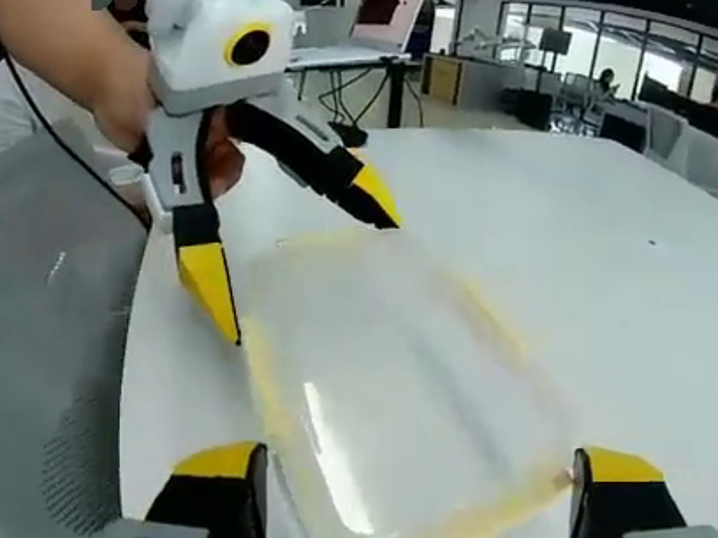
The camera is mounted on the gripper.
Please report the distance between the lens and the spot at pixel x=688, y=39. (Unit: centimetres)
roughly 271.8 cm

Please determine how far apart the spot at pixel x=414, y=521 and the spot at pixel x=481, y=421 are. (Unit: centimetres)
roughly 7.8 cm

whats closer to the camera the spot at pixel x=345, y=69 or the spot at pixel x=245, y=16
the spot at pixel x=245, y=16

